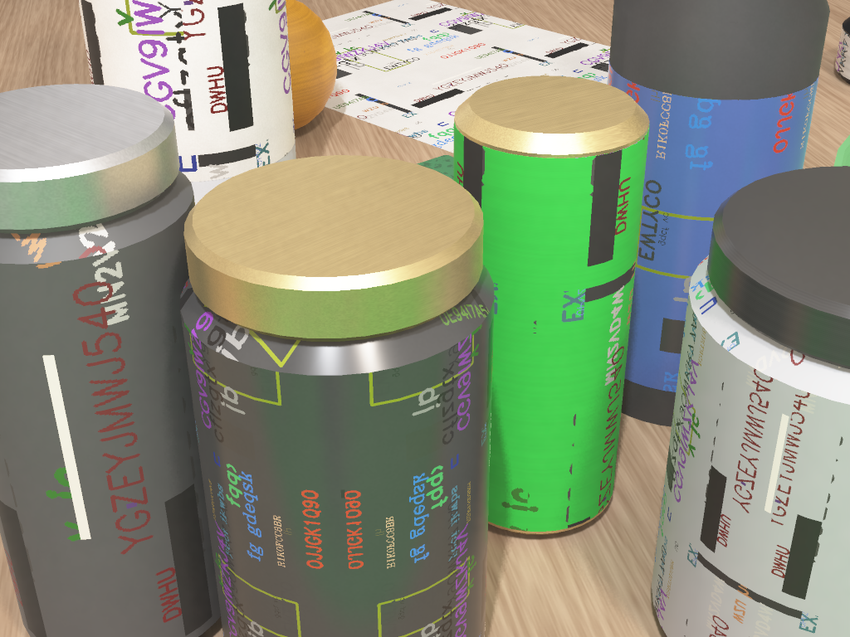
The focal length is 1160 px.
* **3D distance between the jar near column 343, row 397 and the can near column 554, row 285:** 9.5 cm.
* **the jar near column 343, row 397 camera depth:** 23.6 cm.
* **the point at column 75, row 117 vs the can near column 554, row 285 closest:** The point at column 75, row 117.
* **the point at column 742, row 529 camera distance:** 27.5 cm.
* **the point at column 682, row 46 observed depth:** 34.5 cm.
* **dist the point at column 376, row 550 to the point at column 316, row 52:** 41.0 cm.
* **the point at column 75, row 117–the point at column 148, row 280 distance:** 4.2 cm.
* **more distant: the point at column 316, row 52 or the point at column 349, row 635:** The point at column 316, row 52.
